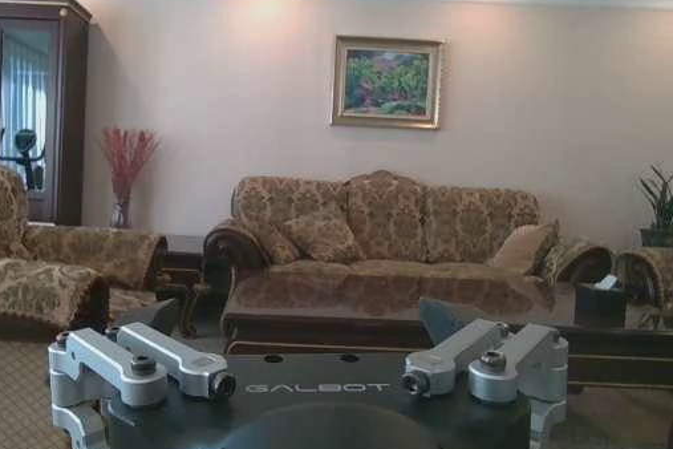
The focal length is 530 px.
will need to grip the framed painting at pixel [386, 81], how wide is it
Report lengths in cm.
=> 77 centimeters
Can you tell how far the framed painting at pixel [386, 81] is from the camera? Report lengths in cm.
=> 382 centimeters
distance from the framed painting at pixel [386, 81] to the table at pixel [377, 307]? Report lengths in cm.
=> 233 centimeters
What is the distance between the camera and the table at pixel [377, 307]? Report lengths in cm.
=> 189 centimeters
